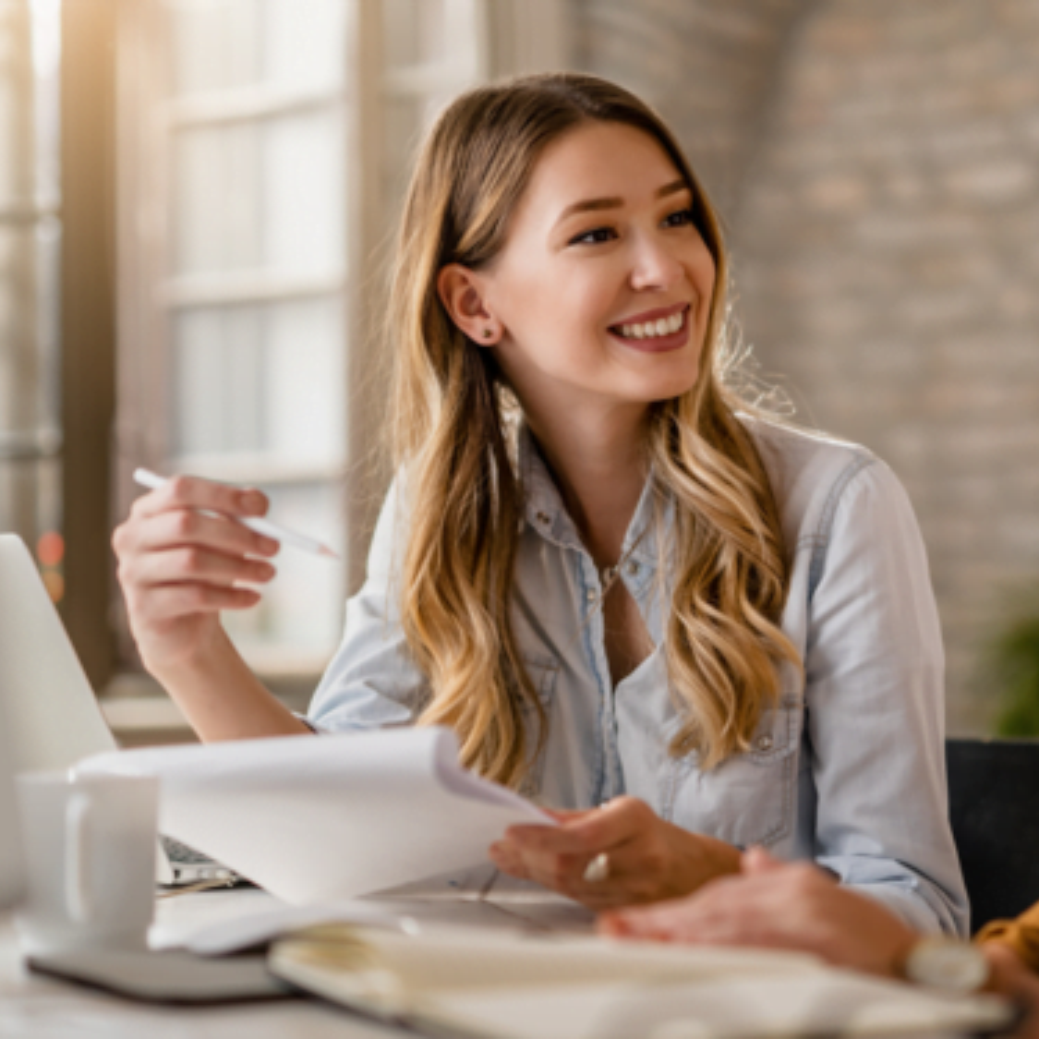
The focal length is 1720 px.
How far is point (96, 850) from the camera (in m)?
0.91
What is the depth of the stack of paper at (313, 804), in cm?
96.7
